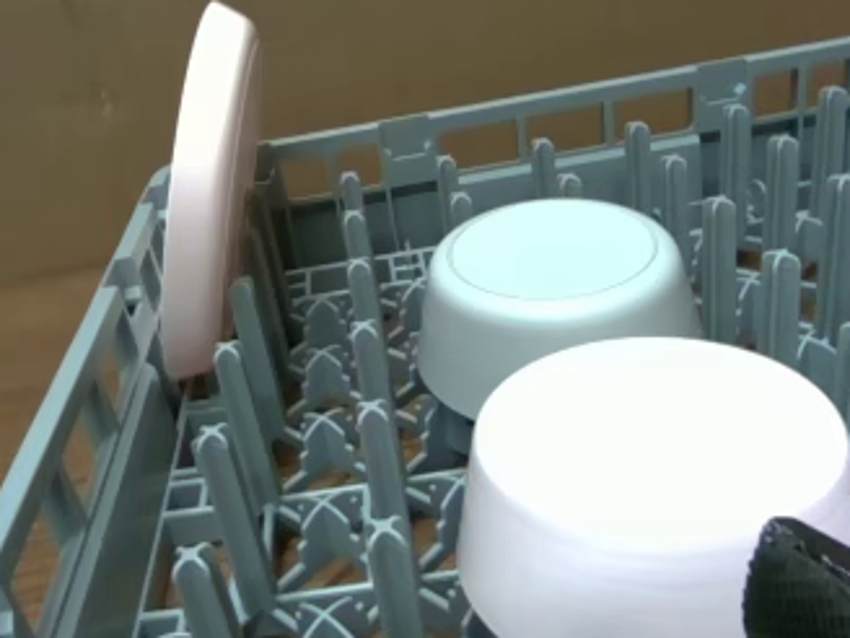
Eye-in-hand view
Straight-line distance, gripper fingertips to the round white-pinkish plate at (213, 151)? Roughly is fine.
25 cm
how far till the fingertips are even with the white cup at (561, 268)
Roughly is fine.
21 cm
Distance from the jaw tips to the small white bowl at (656, 439) along the approach axis? Roughly is fine.
11 cm
Follow the gripper's pointing line: does it get within 4 cm of the white cup at (561, 268)? Reply YES or NO.
NO
Which side of the fingers is the small white bowl at (656, 439) on, and how far over? Roughly is fine.
8 cm to the right
